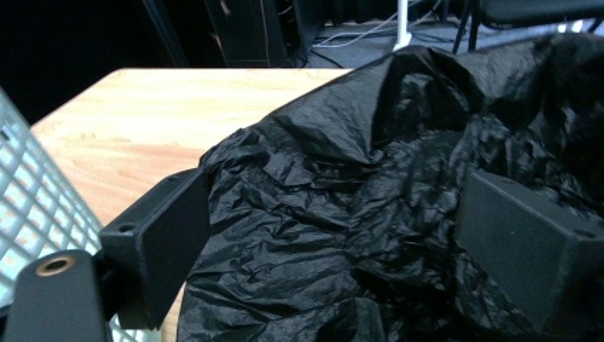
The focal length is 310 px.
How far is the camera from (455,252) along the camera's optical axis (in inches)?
7.95

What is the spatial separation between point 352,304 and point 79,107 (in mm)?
570

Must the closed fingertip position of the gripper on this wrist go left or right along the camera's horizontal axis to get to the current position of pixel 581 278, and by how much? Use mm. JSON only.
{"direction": "right", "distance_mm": 47}

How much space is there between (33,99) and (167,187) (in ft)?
4.40

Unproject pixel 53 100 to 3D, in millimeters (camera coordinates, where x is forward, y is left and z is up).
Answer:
(1117, 902, 255)

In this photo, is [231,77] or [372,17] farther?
[372,17]

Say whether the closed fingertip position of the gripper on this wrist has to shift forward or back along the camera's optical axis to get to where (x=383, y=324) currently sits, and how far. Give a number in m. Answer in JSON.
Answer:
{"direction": "forward", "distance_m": 0.081}

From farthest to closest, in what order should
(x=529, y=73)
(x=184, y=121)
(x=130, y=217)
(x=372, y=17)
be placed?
(x=372, y=17) → (x=184, y=121) → (x=529, y=73) → (x=130, y=217)

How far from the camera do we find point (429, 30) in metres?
1.83

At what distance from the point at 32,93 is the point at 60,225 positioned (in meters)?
1.18

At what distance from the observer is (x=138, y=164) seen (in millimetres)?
378

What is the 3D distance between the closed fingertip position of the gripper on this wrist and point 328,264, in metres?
0.13

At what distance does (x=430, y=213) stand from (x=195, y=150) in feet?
0.91

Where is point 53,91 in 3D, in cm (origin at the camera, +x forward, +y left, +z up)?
(111.5, 90.0, 28.6)

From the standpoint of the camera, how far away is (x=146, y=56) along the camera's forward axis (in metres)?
1.47

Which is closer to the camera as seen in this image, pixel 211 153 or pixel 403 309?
pixel 403 309

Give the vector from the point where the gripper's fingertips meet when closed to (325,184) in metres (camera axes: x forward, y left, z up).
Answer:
(0.151, -0.012, -0.005)

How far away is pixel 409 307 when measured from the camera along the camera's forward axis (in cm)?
19.8

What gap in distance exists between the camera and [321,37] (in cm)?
203.9

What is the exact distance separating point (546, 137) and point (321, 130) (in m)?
0.19

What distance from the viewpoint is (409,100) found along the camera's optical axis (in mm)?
265

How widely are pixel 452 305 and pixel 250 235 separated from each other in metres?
0.15

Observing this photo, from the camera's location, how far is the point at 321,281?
21.6 cm

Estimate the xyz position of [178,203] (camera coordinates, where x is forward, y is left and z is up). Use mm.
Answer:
(78, 31, -8)

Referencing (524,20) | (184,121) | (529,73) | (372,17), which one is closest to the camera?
(529,73)

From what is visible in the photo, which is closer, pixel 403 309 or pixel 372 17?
pixel 403 309

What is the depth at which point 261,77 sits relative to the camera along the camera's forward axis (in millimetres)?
482
